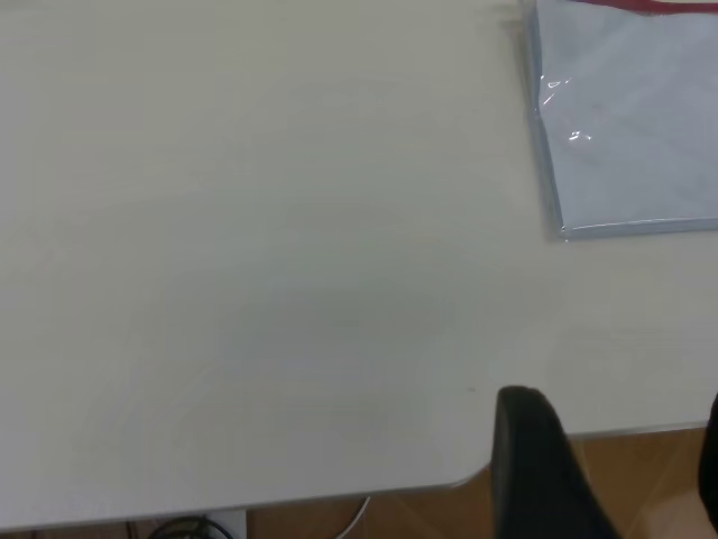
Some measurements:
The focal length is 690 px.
Tell me how far into the scene the spot at <146, 90> sits, measured from the camera. Report lengths in metres.
=> 0.583 meters
Say the depth of the spot at <430, 230>. Report lengths in metres.
=> 0.535 meters
is the spot at <313, 234> more distant from the lens than the spot at <482, 27>
Write 1 for yes and 0 for no.
=> 0
